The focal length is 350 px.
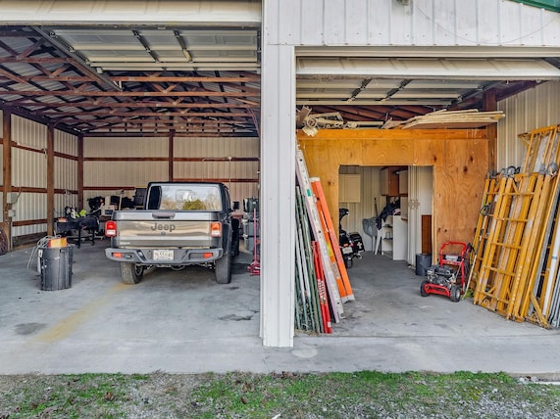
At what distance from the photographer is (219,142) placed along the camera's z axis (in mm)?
13450

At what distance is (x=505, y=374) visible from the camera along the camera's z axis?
112 inches

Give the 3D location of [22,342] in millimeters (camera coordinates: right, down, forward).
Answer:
(-2543, 1310, 3344)

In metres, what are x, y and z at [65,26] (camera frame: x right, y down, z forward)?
(-2.21, -1.88, 3.50)

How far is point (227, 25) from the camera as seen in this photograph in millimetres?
3431

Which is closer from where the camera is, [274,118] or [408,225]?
[274,118]

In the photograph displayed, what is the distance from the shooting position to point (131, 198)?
13.1m

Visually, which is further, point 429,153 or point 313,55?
point 429,153

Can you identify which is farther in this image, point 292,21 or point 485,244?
point 485,244

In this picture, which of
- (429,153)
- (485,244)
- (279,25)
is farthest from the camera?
(429,153)

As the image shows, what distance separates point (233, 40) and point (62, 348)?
402cm

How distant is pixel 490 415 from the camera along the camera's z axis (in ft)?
7.78

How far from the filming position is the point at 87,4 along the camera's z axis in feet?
11.1

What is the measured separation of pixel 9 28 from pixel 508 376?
7.00 metres

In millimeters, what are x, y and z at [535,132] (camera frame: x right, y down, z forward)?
(3424, -1031, 4755)

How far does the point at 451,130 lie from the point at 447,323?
3553 millimetres

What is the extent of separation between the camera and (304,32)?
3.24m

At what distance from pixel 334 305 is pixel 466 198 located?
3.69 metres

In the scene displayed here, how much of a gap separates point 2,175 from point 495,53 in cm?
1107

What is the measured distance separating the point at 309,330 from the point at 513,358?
1837mm

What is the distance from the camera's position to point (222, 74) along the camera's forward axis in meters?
7.66

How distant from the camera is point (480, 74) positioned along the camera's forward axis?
12.3ft

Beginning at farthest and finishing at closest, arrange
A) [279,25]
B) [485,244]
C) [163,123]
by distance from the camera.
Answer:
[163,123], [485,244], [279,25]
